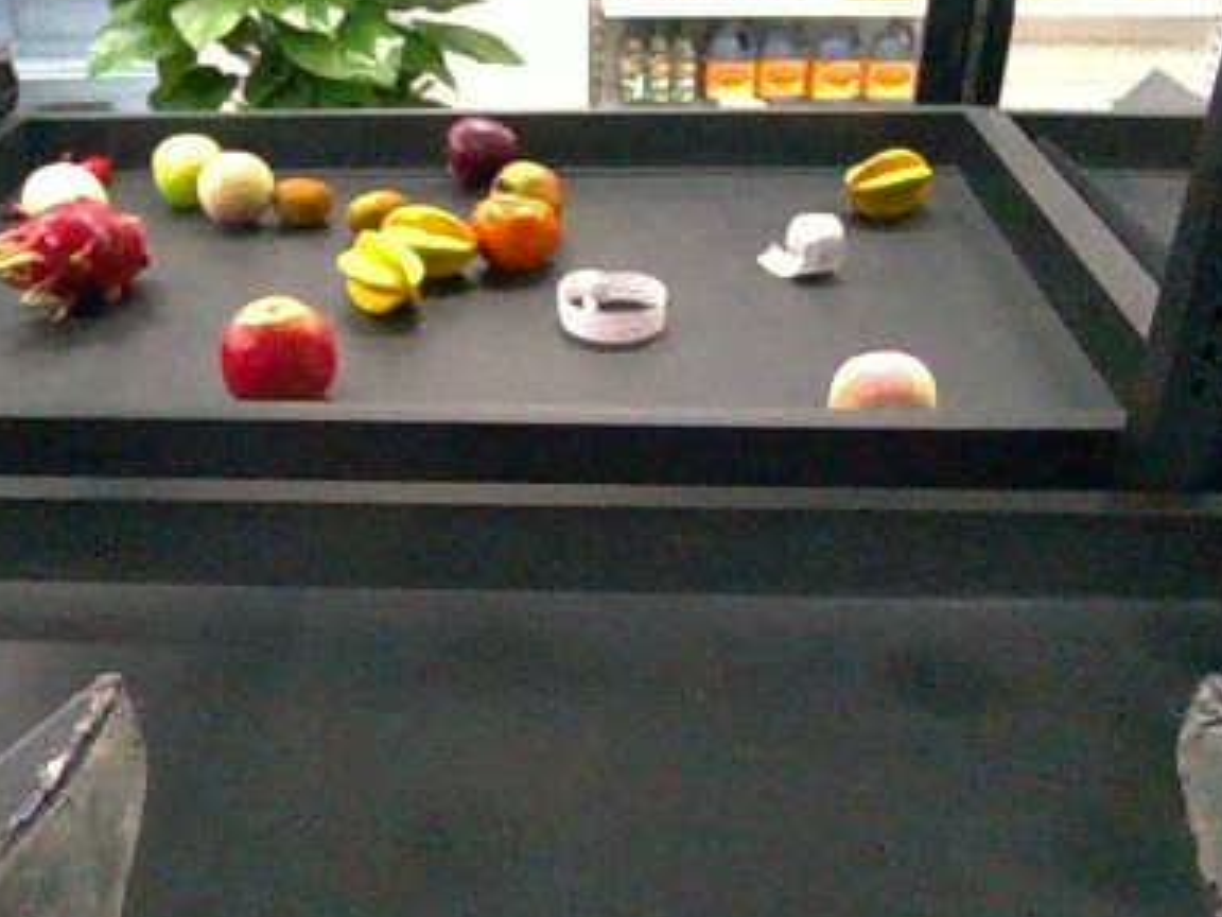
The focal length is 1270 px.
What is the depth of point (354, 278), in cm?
117.0
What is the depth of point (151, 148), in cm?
152.6
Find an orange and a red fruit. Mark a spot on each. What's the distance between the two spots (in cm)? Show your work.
Orange: pixel (517, 230), depth ≈ 122.9 cm
Red fruit: pixel (77, 249), depth ≈ 116.4 cm
Difference in the image plane ≈ 40.5 cm
Depth difference = 122.9 - 116.4 = 6.5 cm
Straight-line distance = √(difference in the image plane² + depth difference²) = √(40.5² + 6.5²) = 41.0 cm
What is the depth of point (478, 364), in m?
1.086
